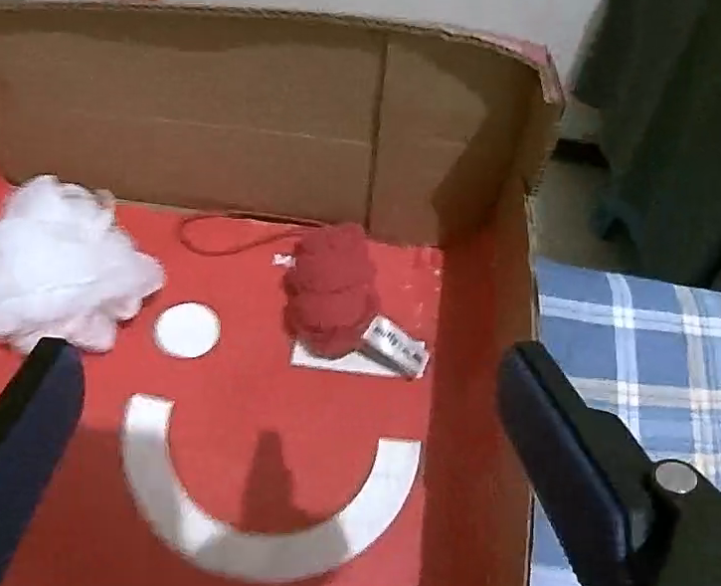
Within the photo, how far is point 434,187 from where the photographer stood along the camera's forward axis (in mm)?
314

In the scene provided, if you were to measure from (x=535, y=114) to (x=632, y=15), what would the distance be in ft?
3.05

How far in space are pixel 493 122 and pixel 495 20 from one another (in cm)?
103.8

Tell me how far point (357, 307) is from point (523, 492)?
12.7 centimetres

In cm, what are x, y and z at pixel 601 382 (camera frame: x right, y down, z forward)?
(12.9, 5.2, 31.2)

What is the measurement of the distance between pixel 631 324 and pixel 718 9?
0.62 meters

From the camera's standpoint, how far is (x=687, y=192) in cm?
76.9

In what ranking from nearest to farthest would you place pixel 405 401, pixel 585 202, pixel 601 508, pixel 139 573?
pixel 601 508, pixel 139 573, pixel 405 401, pixel 585 202

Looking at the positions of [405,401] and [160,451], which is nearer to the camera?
[160,451]

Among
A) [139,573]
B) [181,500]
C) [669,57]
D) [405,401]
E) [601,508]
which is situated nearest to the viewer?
[601,508]

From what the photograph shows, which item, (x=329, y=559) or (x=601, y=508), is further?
(x=329, y=559)

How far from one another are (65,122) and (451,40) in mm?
215

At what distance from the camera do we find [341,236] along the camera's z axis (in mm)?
318

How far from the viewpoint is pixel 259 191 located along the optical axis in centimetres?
33.2

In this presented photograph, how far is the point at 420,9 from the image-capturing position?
117.0 cm

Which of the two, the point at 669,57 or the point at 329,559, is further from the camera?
the point at 669,57

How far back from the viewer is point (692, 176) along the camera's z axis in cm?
75.7

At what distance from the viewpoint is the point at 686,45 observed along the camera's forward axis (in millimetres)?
775

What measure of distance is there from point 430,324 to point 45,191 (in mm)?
207

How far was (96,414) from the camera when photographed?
0.28 metres

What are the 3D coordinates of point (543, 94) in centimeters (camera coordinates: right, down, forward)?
(7.7, -7.9, 23.7)

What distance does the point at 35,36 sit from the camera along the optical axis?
10.12 inches

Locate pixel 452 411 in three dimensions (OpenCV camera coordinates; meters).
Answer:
(0.045, 0.057, 0.290)
